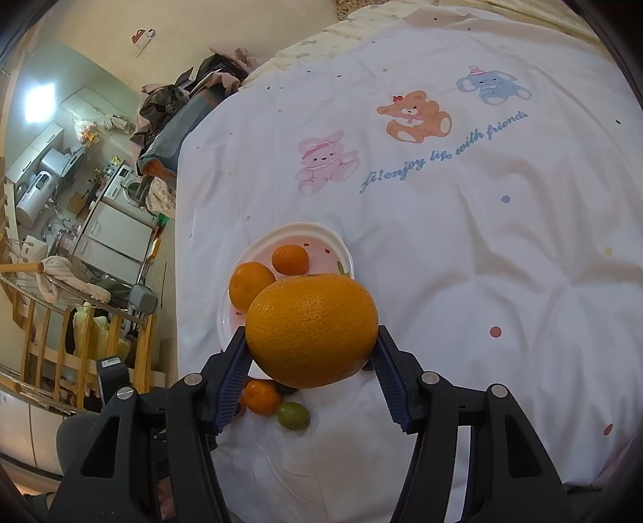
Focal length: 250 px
Depth reading at the big orange at x=312, y=329, in cm? -> 9.4 cm
How far is the point at x=251, y=183 beyond the point at x=506, y=187 as seen from the camera, in cm? -> 26.0 cm
I want to know how far the point at x=299, y=218 is from the camera. Answer in cm. -> 35.0 cm
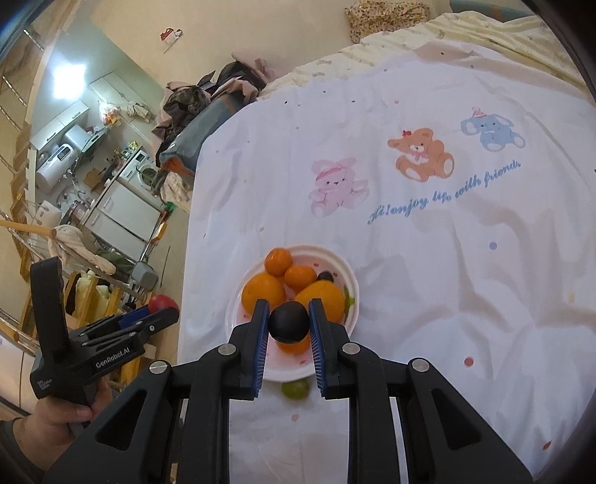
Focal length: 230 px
Depth reading at the tomato at x=162, y=302, in cm? -> 21.5 cm
How far is the green grape at x=295, y=389 beyond the dark round fruit at x=289, y=322 as seen from the camera, in cm? -> 11.7 cm
I want to know how far the plate at x=238, y=317 is from the camera. Answer in cm. -> 33.1 cm
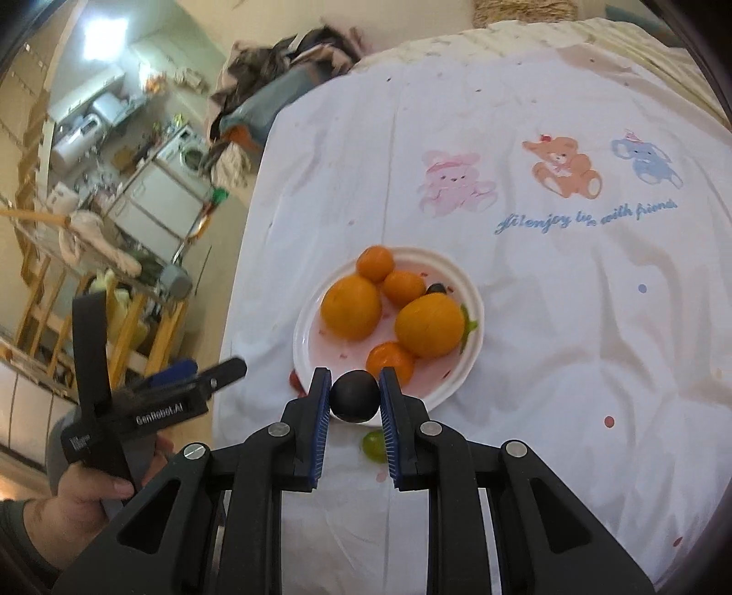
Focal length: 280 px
Depth reading at the small dark round fruit at x=355, y=396, in cm? -> 11.1 cm
How far is the point at x=293, y=140 beyond the small green fruit at x=373, y=446 as seen from the camera, in cm? -> 27.1 cm
I want to know how far the plate at x=474, y=348 is from the camera. Answer in cm. -> 22.4 cm
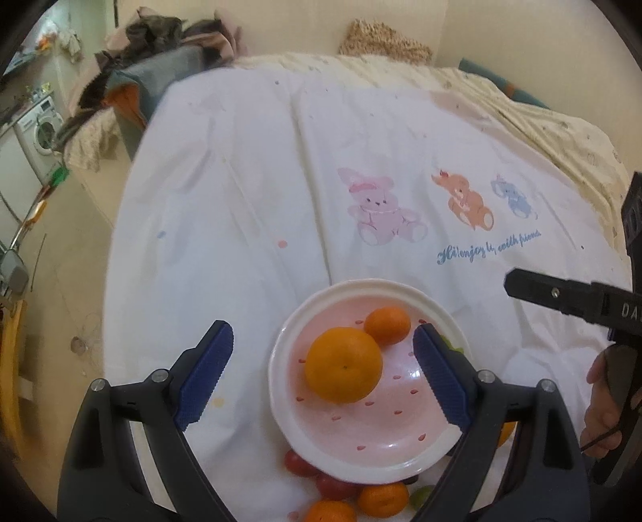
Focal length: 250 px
Depth reading at the point at x=364, y=376, in cm? -> 16.9 cm
I want to know how far the glossy pink plate at x=401, y=458 is from the camera. Answer in cm. -> 15.3 cm
